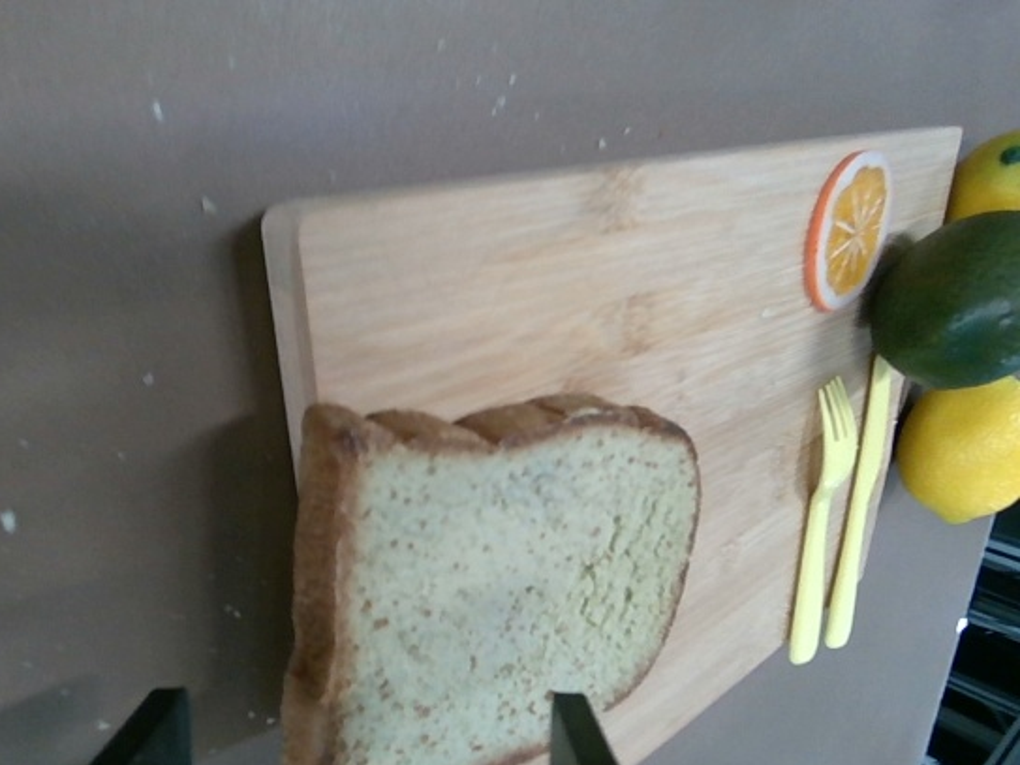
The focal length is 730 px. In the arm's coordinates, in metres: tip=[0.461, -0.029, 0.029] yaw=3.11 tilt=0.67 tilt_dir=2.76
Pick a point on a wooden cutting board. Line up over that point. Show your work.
Wooden cutting board: at (605, 282)
Going straight down, the gripper lands at: (359, 704)
Gap right in the picture ~ 0.094 m
Gap up in the picture ~ 0.088 m
Picture right, in the arm's axes = (cos(yaw), sin(yaw)) = (cos(3.11), sin(3.11)) = (-1.000, 0.032)
Picture up, in the arm's axes = (-sin(yaw), cos(yaw)) = (-0.032, -1.000)
Move = gap right * picture right + gap up * picture up = 0.094 * (-1.000, 0.032) + 0.088 * (-0.032, -1.000) = (-0.097, -0.085) m
Goal = tip + move = (0.461, -0.029) + (-0.097, -0.085) = (0.364, -0.114) m
Length of the move = sqrt((-0.097)**2 + (-0.085)**2) = 0.129 m
Lined up before the move (within 0.02 m)? 0.129 >= 0.02, so no
